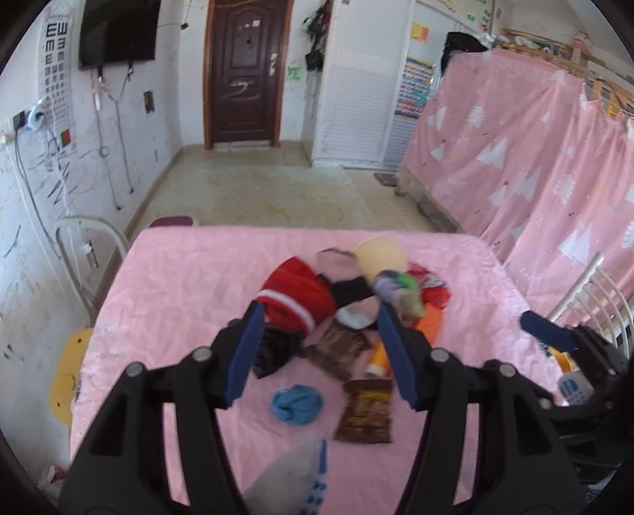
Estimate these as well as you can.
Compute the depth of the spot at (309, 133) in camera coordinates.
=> about 236.0 cm
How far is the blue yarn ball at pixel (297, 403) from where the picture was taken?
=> about 15.0 cm
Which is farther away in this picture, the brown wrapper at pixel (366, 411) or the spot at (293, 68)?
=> the spot at (293, 68)
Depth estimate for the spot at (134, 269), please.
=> about 23.9 cm
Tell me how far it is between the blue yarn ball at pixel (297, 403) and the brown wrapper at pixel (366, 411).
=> about 5.5 cm
